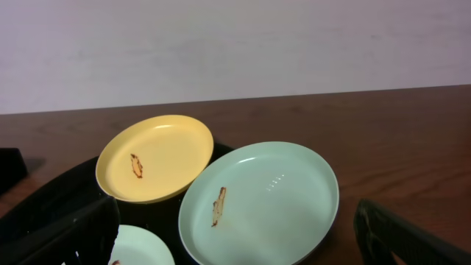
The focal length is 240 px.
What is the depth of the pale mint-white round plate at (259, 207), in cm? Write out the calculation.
True span ≈ 18.0 cm
Opposite edges: (182, 203), (338, 203)
Apparent span = 338 - 182 = 156 px
Depth = focal length × true span / apparent span = 240 × 18.0 / 156 = 27.7 cm
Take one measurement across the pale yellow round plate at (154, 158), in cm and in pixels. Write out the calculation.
True span ≈ 17.8 cm
Opposite edges: (97, 182), (211, 137)
Apparent span = √((211 - 97)² + (182 - 137)²) = 123 px
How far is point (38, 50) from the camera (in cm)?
55.9
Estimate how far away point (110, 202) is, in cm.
8.8
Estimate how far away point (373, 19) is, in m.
0.491
